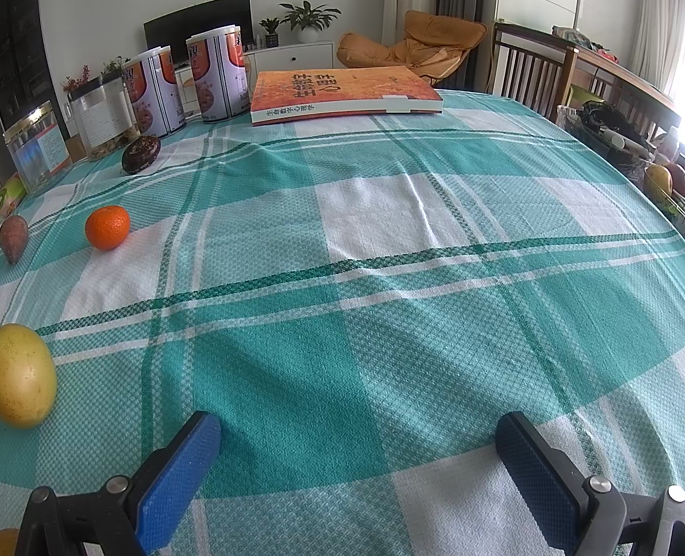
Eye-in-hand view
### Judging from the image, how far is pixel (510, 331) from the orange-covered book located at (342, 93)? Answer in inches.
Close to 11.6 inches.

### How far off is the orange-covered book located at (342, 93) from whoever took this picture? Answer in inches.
12.1 inches.

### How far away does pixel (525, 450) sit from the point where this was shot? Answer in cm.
7.6 centimeters, roughly.

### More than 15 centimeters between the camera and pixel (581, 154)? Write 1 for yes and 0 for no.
1

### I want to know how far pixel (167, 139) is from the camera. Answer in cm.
Roughly 32.8 centimeters.

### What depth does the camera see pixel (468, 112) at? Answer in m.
Pixel (468, 112) sits about 0.336 meters away.

